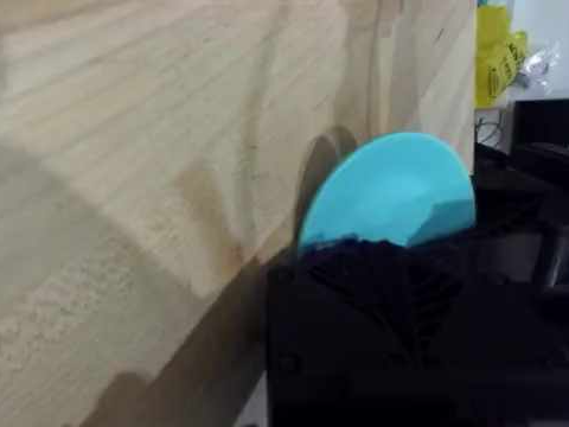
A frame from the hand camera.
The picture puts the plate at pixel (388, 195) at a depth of 20.0 cm.
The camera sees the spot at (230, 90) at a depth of 14.2 cm.
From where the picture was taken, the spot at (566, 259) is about 20.5 cm away.
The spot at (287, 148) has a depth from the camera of 17.9 cm.
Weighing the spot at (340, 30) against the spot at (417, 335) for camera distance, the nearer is the spot at (417, 335).
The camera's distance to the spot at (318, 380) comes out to 12.1 cm.
